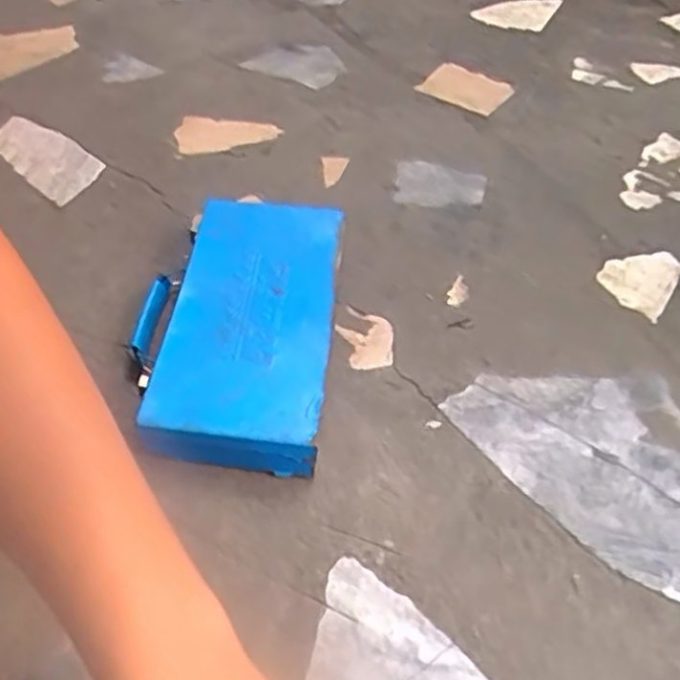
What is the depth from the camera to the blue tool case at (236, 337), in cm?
70.3
